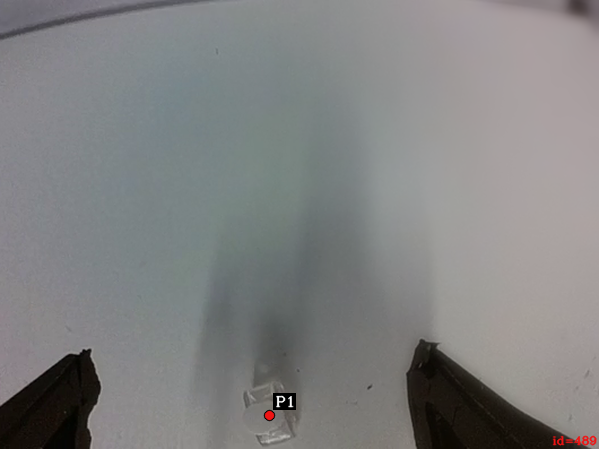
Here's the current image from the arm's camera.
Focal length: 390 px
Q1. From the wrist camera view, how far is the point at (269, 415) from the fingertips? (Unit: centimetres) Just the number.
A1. 14.1

